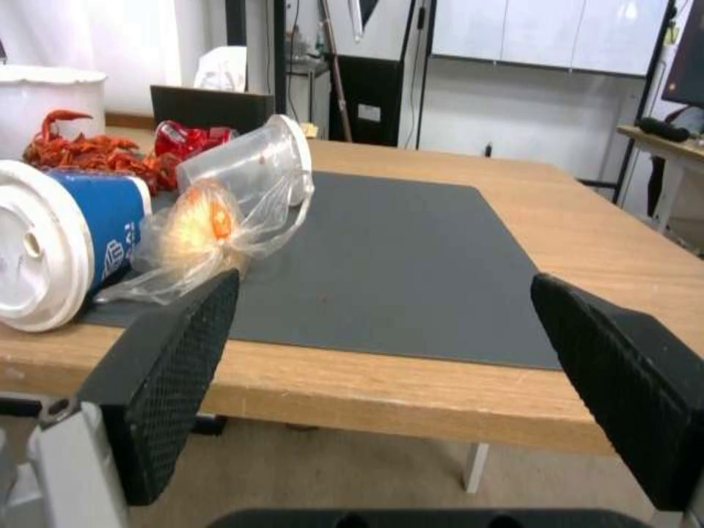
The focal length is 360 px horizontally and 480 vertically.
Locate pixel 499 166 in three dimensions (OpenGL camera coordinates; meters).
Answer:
(0.292, 0.153, -0.708)

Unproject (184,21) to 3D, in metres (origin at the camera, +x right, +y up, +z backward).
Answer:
(-0.363, 0.400, -0.757)

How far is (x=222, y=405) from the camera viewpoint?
0.719 ft

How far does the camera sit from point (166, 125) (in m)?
0.536

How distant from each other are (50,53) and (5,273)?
2.541 feet

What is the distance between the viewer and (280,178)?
1.329ft

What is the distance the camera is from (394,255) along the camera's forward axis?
361 millimetres

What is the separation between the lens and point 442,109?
2.711 metres

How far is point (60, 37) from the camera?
744mm

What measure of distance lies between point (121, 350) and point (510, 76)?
3.020m

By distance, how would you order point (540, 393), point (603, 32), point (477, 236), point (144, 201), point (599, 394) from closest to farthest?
point (599, 394), point (540, 393), point (144, 201), point (477, 236), point (603, 32)

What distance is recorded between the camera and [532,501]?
1012 millimetres

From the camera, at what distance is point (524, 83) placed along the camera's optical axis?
263.0 centimetres

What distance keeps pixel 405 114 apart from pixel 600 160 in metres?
1.577

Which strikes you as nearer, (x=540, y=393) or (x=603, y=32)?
(x=540, y=393)

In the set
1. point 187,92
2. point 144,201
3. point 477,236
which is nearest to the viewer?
point 144,201

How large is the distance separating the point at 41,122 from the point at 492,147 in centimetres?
281.5

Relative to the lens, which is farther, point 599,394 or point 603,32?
point 603,32

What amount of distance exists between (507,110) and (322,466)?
8.113 ft

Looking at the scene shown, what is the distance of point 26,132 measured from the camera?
1.612 feet

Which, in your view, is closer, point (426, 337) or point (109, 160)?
point (426, 337)

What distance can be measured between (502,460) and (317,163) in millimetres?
922

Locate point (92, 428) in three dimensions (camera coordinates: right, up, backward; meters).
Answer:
(-0.044, -0.020, -0.060)
